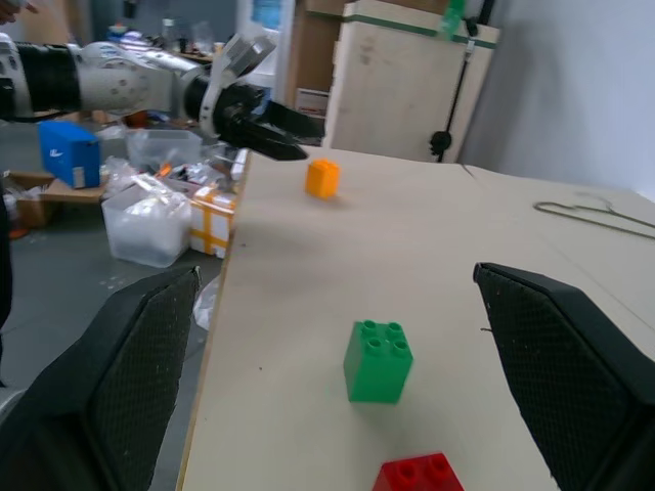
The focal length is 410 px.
How far are point <231, 302> and point <284, 315> from each other? (Unit: centimetres)
approx. 4.4 centimeters
What's the camera depth reading for point <155, 304>? (Unit: centimetres)
approx. 7.7 centimeters
Based on this photo, what's the distance between point <604, 332> and point <106, 352>? (Unit: centimetres)
approx. 8.1 centimeters
How far is point <284, 315> from me, looking through this camera? (Unit: centimetres)
approx. 31.9 centimeters
